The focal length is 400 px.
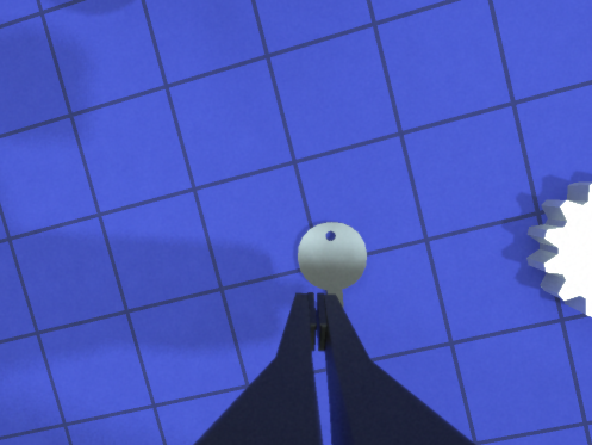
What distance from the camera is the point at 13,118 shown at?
0.17 metres

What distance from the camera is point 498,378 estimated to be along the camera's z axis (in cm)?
16.0

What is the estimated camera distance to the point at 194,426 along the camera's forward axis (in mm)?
173

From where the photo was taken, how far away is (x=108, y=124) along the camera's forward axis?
0.544 ft

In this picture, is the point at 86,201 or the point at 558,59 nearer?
the point at 558,59

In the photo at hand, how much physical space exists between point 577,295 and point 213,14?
6.80 inches

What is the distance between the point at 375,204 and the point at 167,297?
96mm

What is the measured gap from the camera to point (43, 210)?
0.17 metres

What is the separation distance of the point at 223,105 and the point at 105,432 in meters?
0.15

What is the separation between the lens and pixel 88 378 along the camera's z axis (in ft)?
0.58

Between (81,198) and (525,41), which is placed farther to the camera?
(81,198)

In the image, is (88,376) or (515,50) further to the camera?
(88,376)

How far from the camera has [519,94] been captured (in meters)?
0.15

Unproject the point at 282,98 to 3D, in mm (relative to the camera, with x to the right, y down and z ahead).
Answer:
(-5, -50, 158)

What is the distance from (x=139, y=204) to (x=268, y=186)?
0.06 meters

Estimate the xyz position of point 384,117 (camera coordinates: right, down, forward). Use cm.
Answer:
(3.5, -4.1, 15.6)

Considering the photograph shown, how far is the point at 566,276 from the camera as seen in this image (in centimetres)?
14.2

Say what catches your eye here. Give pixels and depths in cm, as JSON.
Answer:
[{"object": "key", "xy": [332, 257], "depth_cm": 15.9}]
